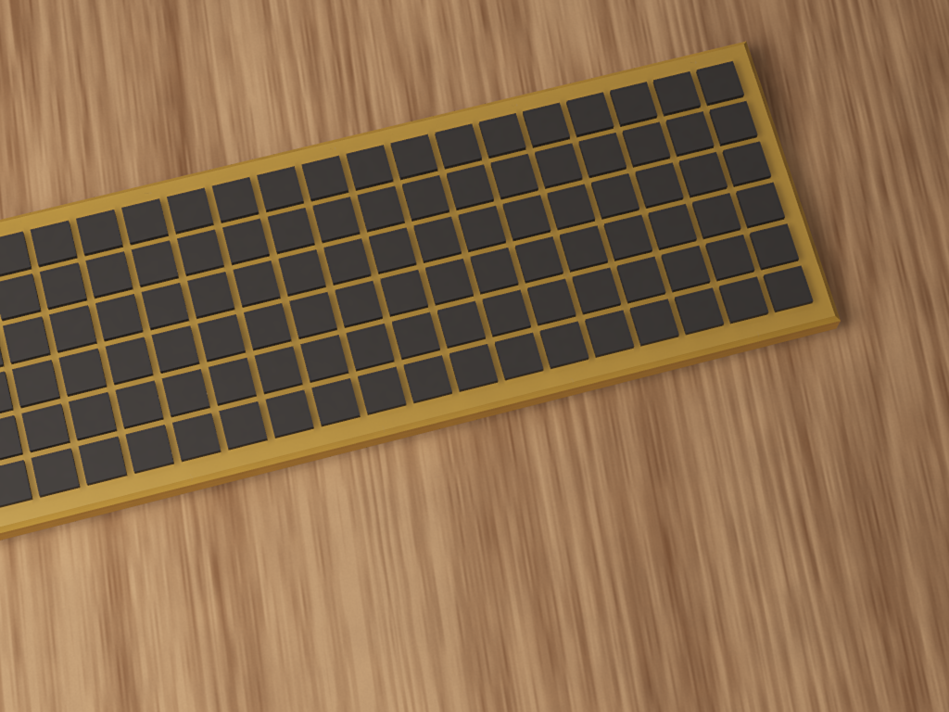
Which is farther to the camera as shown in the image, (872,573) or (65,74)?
(65,74)

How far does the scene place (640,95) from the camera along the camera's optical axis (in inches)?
36.78

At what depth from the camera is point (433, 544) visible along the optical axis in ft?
2.92

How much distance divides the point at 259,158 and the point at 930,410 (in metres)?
0.30

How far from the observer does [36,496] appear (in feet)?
2.88

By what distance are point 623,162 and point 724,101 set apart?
52mm

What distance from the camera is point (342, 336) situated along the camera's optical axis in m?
0.90

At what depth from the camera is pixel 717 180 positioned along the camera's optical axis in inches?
36.34

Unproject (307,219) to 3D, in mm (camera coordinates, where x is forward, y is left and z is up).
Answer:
(914, 69, 56)

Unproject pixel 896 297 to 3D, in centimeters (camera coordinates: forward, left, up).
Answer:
(92.6, -17.5, 2.4)

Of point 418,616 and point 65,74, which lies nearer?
point 418,616

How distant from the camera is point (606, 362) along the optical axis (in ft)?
2.96

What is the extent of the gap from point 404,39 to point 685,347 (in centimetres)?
18.5

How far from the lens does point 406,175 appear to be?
3.022 feet

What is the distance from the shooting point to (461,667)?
0.88 meters

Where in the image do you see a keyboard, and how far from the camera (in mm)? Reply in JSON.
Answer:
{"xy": [395, 286], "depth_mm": 906}

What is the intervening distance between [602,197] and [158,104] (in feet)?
0.64
